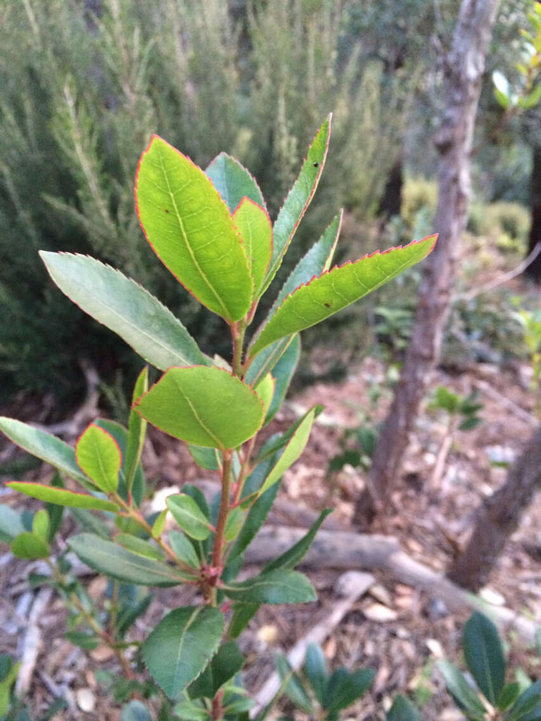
Which is farther from the spot the photo was taken from, the plant stalk at (222, 509) or the green leaf at (339, 291)?
Answer:
The plant stalk
how far away is pixel (182, 238) from the camera in this shot
(Unit: millimetres)
Answer:
203 mm
Which is at less depth: pixel (230, 280) or the dead wood stick at (31, 642)?
Answer:
Pixel (230, 280)
Can you measure the green leaf at (339, 291) to the plant stalk at (222, 509), in millimetres?
Answer:
124 mm
Let me know the depth of pixel (3, 608). (Unit: millimetres)
Answer:
619 mm
Give me the range from the camera to pixel (347, 553). (Unit: millimetres)
Answer:
657 mm
how far is it the dead wood stick at (31, 642) to pixel (3, 608)
(Unit: millimetres)
Answer:
78 mm
